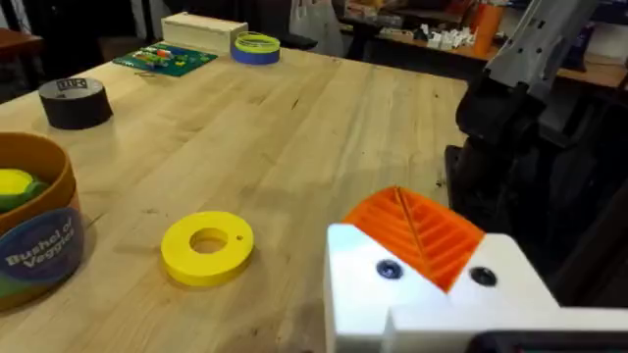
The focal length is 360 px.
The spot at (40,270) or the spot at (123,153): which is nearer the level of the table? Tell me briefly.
The spot at (123,153) is lower.
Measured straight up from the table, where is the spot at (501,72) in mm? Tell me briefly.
It's 166 millimeters up.
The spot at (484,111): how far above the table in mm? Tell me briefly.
It's 124 millimeters up.
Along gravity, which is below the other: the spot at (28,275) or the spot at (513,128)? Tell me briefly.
It's the spot at (28,275).
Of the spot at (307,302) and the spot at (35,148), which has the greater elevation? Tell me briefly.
It's the spot at (35,148).
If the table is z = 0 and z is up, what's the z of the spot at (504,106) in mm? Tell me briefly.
It's 135 millimeters up.
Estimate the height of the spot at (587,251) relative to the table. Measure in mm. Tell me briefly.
Its height is 120 millimeters.
